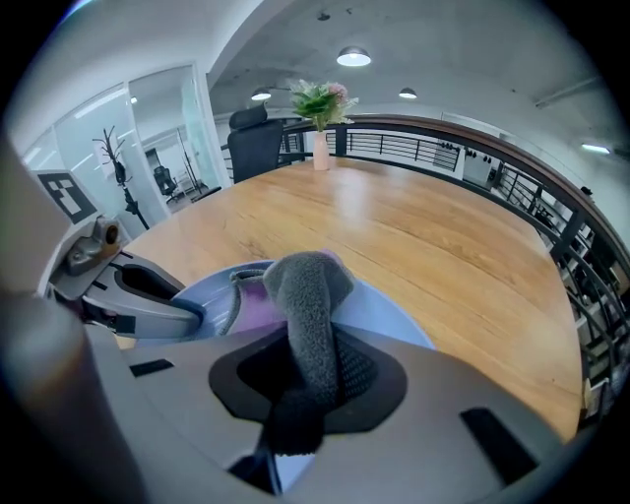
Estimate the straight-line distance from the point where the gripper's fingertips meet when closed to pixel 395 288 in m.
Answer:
0.101

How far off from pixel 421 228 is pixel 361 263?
0.141m

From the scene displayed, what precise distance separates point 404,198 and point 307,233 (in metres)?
0.251

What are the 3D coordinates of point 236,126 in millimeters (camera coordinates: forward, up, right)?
(850, 925, -593)

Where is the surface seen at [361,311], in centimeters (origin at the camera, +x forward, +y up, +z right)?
(11.1, -5.1, 3.7)

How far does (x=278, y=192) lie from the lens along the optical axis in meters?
0.362

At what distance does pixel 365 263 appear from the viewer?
0.174 metres

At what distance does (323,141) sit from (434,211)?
1.333 feet

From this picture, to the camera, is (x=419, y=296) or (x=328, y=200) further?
(x=328, y=200)

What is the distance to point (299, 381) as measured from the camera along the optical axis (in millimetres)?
76

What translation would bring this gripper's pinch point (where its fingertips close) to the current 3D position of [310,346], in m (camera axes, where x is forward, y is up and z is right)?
(-0.025, -0.007, 0.004)

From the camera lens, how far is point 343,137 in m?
0.720

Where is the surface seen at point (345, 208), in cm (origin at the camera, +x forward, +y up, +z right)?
(27.6, 7.8, 5.7)

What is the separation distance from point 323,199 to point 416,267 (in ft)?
0.740

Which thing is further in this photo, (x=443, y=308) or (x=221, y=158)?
(x=221, y=158)

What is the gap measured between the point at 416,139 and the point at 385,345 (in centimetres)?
572.7

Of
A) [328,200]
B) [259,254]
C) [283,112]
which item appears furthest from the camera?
[283,112]

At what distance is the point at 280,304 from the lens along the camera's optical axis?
0.313 feet

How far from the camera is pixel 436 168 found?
3.488 meters

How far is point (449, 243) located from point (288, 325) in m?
0.258

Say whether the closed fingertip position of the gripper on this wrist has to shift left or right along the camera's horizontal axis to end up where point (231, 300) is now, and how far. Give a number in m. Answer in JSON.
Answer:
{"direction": "left", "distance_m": 0.075}

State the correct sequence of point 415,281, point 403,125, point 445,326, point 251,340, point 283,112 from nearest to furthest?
point 251,340, point 445,326, point 415,281, point 403,125, point 283,112

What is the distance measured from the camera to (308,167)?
0.536 metres

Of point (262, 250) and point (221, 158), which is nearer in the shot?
point (262, 250)

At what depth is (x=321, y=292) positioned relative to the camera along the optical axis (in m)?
0.093

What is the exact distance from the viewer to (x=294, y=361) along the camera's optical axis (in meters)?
0.080

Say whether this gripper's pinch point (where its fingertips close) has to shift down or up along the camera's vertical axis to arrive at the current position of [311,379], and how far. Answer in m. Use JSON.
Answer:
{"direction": "down", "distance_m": 0.027}
